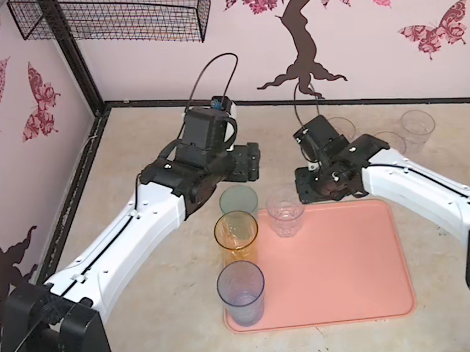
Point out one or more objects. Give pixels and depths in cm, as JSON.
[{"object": "clear cup", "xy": [414, 128], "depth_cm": 112.7}, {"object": "blue plastic cup", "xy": [241, 283], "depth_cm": 80.3}]
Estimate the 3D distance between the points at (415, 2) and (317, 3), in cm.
23.7
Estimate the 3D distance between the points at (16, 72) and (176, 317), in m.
0.578
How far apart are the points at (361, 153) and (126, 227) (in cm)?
33.9
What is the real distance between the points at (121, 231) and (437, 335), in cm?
64.9
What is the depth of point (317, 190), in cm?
81.2
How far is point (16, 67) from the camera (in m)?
0.869
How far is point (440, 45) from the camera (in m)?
1.164
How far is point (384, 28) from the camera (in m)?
1.107
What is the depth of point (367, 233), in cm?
96.7
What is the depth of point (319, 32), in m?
1.123
